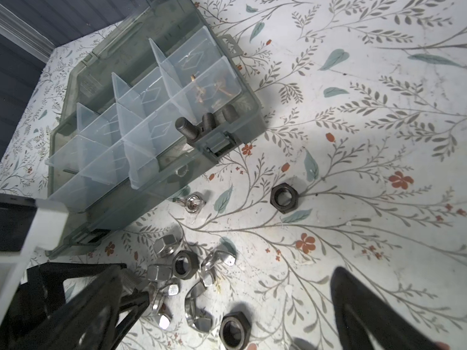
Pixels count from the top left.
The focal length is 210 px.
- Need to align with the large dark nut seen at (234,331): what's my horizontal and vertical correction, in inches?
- Pointing the fingers straight at the large dark nut seen at (234,331) calls for a shift of 0.2 inches to the right and 4.8 inches down.
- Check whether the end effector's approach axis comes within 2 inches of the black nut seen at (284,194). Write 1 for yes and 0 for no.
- 0
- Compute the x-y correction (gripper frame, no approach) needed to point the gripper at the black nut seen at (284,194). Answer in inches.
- The sideways and vertical offset from the gripper's axis to the black nut seen at (284,194) is 2.1 inches to the right and 1.3 inches down.
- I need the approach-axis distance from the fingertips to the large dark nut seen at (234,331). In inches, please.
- The forward distance from the fingertips along the gripper's pointing direction to the large dark nut seen at (234,331) is 1.6 inches.
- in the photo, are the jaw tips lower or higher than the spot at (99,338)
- The jaw tips are higher in the photo.
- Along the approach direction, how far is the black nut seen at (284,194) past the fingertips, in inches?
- Only counting the approach direction, the black nut seen at (284,194) is forward of the fingertip plane by 4.2 inches.
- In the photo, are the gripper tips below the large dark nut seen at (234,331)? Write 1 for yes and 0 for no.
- 0.
